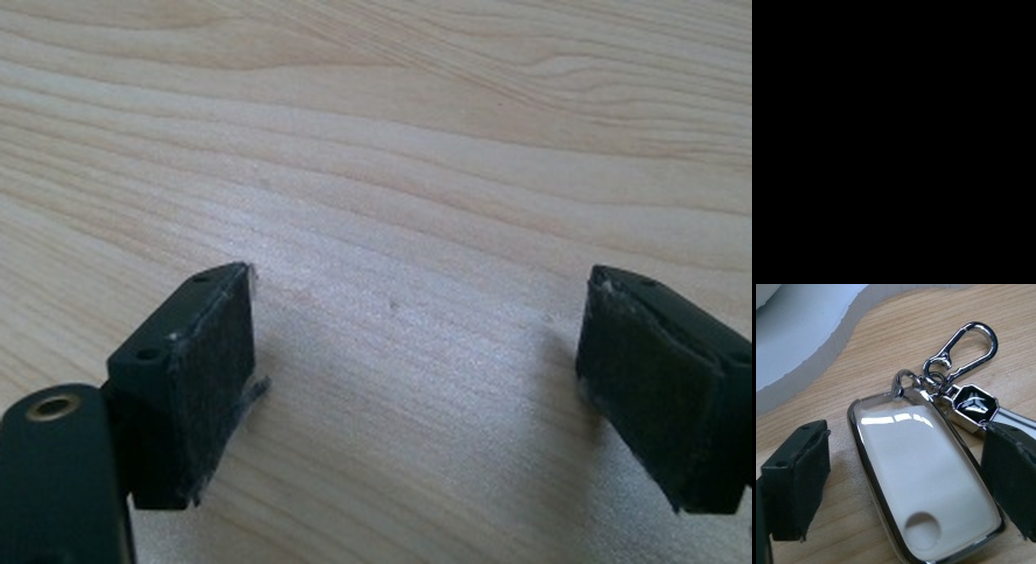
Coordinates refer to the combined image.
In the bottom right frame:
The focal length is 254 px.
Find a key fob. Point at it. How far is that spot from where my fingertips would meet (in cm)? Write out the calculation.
Where the fingertips would meet: pixel (903, 441), depth: about 11.4 cm
Key fob: pixel (923, 477), depth: about 9.2 cm
Ahead = object depth - fingertip depth = 9.2 - 11.4 = -2.2 cm
Right of the fingertips: about 0.5 cm
Down from the fingertips: about 1.2 cm
Straight-line distance = sqrt(ahead^2 + right^2 + down^2) = sqrt((-2.2)^2 + 0.5^2 + 1.2^2) = 2.6 cm
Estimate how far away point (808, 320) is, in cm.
12.7
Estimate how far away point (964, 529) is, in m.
0.084
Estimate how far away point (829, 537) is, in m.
0.097
